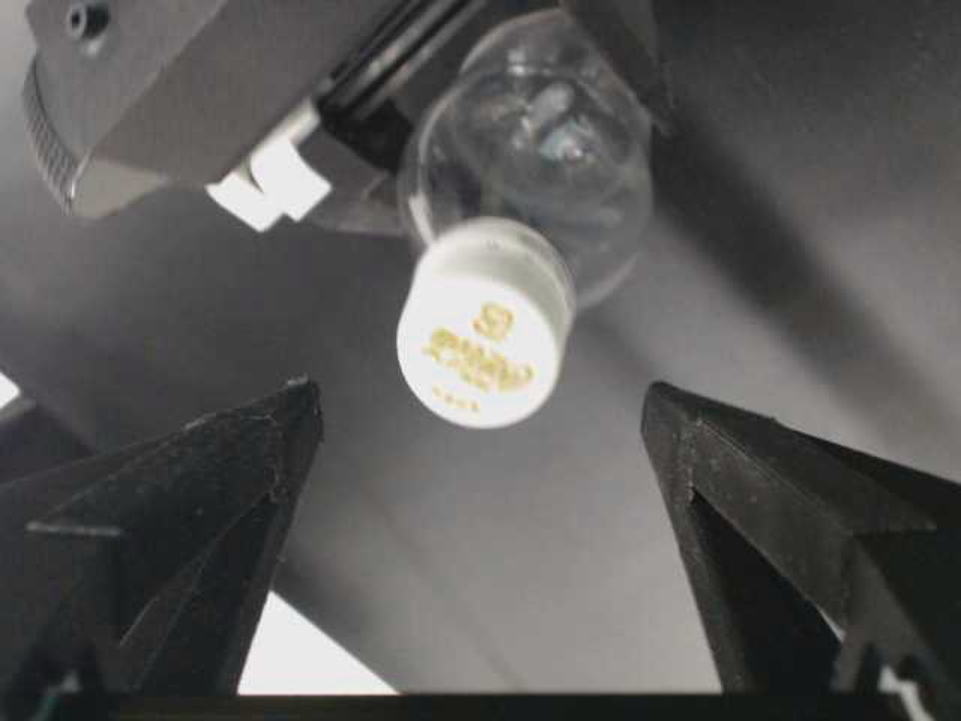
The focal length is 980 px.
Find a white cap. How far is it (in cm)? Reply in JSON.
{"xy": [488, 311], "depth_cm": 17.0}
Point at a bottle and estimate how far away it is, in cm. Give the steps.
Pixel: (526, 194)
Edges: (408, 152), (614, 287)
Span in the image = sqrt((614 - 408)^2 + (287 - 152)^2) = 246 px
Actual span ≈ 6.1 cm
Distance from the camera = focal length * actual span / span in the image = 980 * 6.1 / 246 = 24.3 cm
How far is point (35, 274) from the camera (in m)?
0.42
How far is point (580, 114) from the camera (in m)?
0.24
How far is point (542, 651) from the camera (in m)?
0.48
